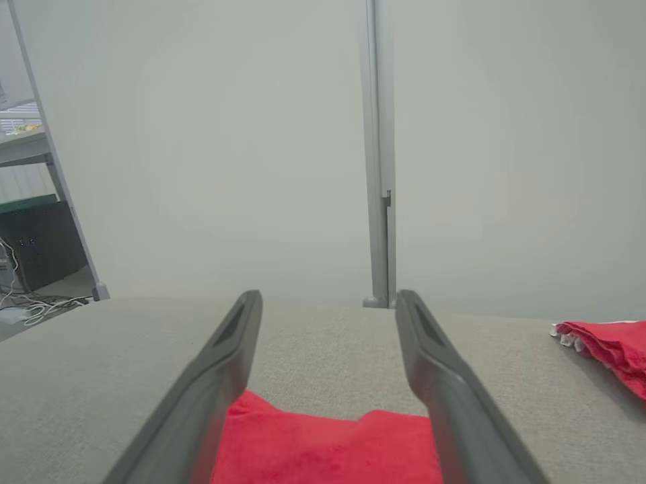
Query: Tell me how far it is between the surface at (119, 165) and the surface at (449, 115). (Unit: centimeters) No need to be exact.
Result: The distance separating the surface at (119, 165) and the surface at (449, 115) is roughly 88 cm.
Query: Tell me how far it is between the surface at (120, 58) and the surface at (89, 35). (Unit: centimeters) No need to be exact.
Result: The distance separating the surface at (120, 58) and the surface at (89, 35) is roughly 11 cm.
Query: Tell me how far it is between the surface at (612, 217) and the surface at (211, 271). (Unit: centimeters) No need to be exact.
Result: The distance separating the surface at (612, 217) and the surface at (211, 271) is roughly 93 cm.
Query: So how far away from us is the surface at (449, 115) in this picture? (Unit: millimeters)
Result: The distance from the camera to the surface at (449, 115) is 638 mm.
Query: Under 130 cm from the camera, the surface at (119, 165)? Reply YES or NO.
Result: YES
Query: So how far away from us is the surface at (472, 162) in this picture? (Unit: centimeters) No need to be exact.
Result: From the viewpoint of this photo, the surface at (472, 162) is 64 cm away.
